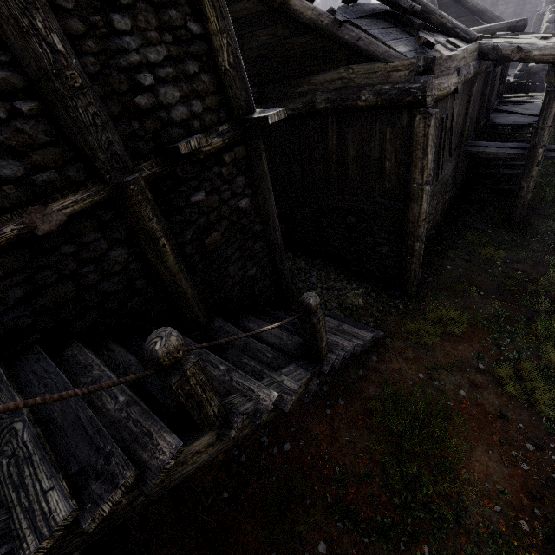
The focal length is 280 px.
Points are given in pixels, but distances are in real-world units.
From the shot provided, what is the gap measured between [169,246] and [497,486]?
21.1ft

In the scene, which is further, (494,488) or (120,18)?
(494,488)

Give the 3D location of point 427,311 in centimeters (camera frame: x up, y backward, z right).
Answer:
(-92, -744, 403)

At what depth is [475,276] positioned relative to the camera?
8281 mm

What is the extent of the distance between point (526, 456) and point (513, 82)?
22.4 meters

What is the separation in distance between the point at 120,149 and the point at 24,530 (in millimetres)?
3423

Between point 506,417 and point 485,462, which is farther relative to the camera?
point 506,417

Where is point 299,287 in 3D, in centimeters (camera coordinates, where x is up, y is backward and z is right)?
(-30, -841, 67)

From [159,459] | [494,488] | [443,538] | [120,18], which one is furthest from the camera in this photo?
[494,488]

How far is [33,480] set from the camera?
1.77 meters

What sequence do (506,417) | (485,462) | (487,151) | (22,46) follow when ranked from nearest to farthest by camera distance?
(22,46) → (485,462) → (506,417) → (487,151)

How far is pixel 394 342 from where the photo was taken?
6.89m

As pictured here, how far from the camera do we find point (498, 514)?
4.27 meters

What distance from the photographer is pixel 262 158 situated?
16.8ft

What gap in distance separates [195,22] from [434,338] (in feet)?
25.2

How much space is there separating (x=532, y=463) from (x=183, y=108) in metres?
7.92

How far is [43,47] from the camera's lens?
2.57 metres

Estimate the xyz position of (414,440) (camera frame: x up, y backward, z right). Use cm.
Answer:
(-281, -478, 237)

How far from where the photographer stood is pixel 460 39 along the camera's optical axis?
8.03 meters

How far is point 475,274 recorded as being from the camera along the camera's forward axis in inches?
328

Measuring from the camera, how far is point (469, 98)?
8.77 m

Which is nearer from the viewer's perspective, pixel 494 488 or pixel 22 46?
pixel 22 46

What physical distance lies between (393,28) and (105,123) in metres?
7.12
